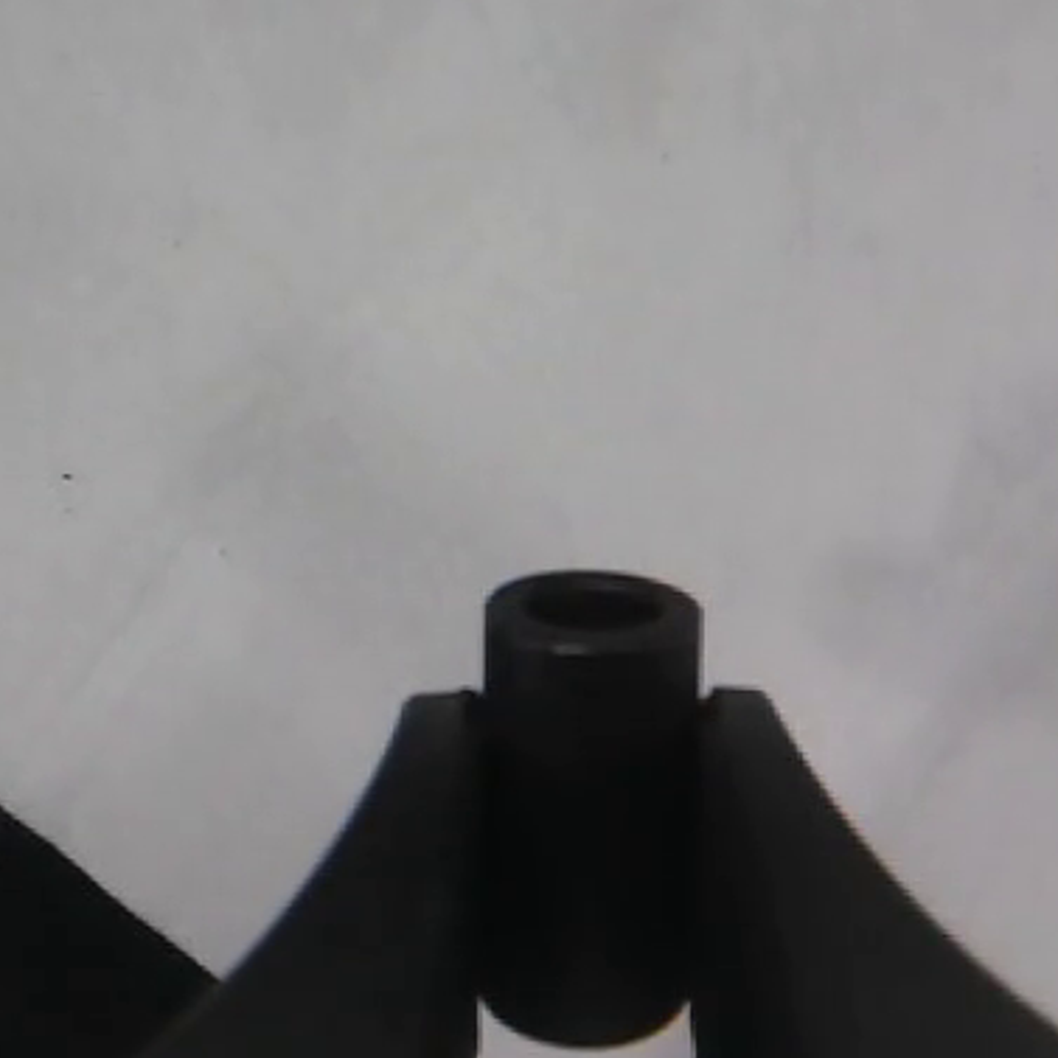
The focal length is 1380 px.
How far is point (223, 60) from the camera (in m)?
0.28
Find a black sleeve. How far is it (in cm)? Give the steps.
Location: (590, 683)
Edges: (590, 571), (590, 1045)
Span in pixels = 1045 - 571 = 474 px
Real span: about 3.6 cm
Distance from the camera = focal length * real span / span in pixels = 1380 * 3.6 / 474 = 10.5 cm
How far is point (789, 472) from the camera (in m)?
0.28
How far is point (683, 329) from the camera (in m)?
0.28
